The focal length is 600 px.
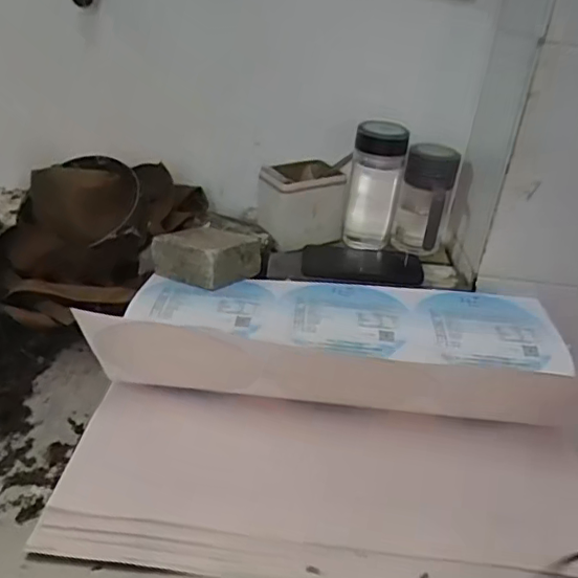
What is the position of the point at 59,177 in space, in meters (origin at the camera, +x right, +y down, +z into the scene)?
(-0.312, -0.152, 0.818)

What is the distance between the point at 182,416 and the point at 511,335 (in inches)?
14.88

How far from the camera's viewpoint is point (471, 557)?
0.498 metres

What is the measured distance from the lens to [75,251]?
77.4 centimetres

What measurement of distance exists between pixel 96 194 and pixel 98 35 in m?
0.223

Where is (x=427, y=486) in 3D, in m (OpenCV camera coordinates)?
(0.139, 0.198, 0.605)

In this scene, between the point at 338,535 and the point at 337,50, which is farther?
the point at 337,50

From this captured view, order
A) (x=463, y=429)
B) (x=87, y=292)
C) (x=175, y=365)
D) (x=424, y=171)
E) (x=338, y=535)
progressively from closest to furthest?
(x=338, y=535) → (x=175, y=365) → (x=463, y=429) → (x=87, y=292) → (x=424, y=171)

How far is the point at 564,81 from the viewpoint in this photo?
655 millimetres

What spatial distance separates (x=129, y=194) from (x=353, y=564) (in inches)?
21.61

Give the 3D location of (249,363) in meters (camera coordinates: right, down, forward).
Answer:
(-0.036, 0.069, 0.554)

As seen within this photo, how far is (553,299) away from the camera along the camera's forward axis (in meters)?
0.841

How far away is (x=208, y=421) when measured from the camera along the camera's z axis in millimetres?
602

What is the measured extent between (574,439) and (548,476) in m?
0.053

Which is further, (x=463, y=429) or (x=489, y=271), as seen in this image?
(x=489, y=271)

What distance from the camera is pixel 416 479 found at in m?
0.607

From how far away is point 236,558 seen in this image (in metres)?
0.483

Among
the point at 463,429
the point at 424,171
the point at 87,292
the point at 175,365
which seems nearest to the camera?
the point at 175,365

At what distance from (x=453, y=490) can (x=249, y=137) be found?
619 millimetres

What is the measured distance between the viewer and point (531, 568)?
496 mm

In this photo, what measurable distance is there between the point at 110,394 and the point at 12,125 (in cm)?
51.3

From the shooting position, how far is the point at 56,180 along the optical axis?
0.814 metres

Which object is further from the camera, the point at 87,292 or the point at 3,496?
the point at 87,292
